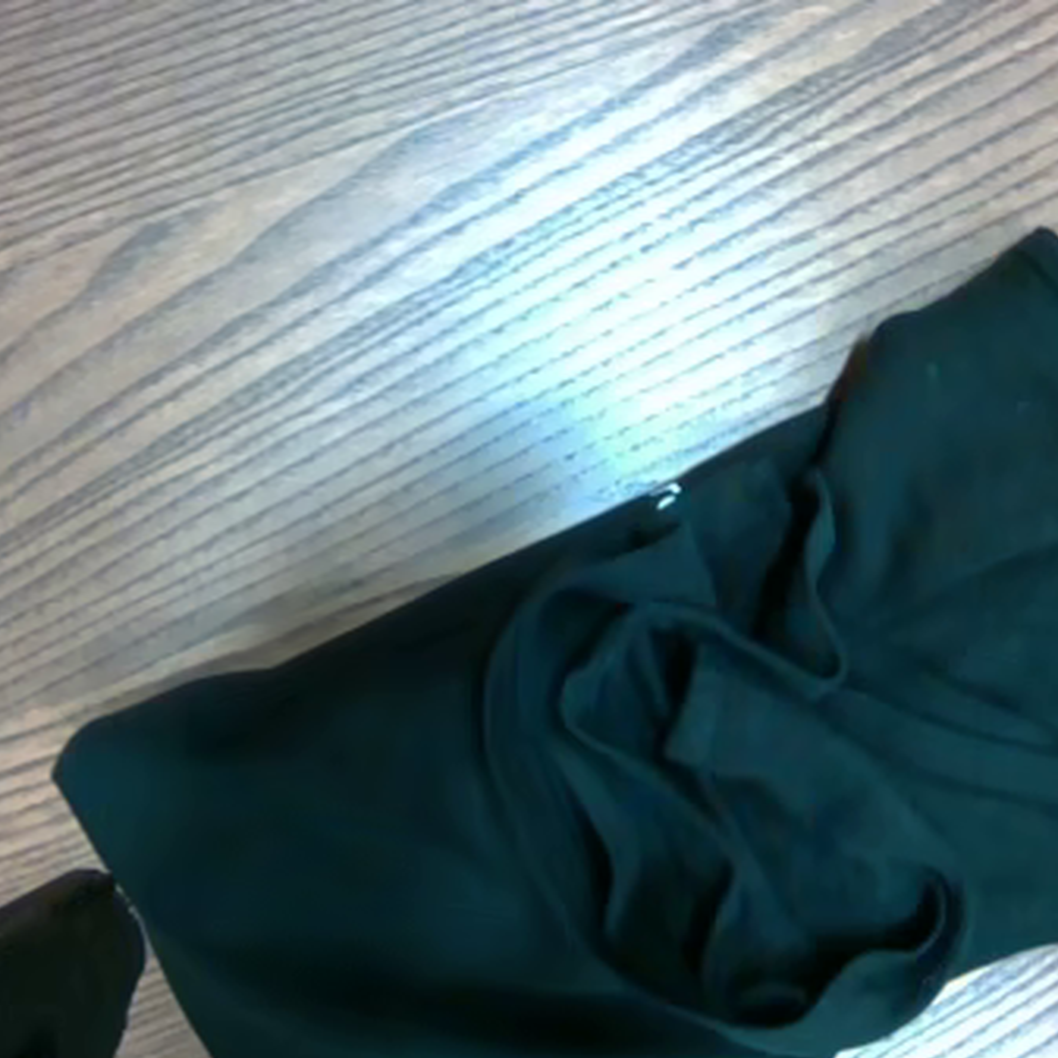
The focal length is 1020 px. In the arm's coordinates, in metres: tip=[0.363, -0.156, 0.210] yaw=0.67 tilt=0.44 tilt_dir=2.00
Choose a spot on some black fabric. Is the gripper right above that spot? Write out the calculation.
Black fabric: at (563, 858)
Going straight down, the gripper lands at: (542, 678)
Error right in the image ≈ 0.005 m
Error up in the image ≈ -0.046 m
Image right, in the arm's axes = (cos(yaw), sin(yaw)) = (cos(0.67), sin(0.67)) = (0.784, 0.621)
Image up, in the arm's axes = (-sin(yaw), cos(yaw)) = (-0.621, 0.784)
Move = error right * image right + error up * image up = 0.005 * (0.784, 0.621) + (-0.046) * (-0.621, 0.784) = (0.032, -0.033) m
New position = tip + move = (0.363, -0.156) + (0.032, -0.033) = (0.395, -0.189) m
Distance to move = sqrt(0.032^2 + (-0.033)^2) = 0.046 m
Lined up (within 0.02 m)? 0.046 >= 0.02, so no
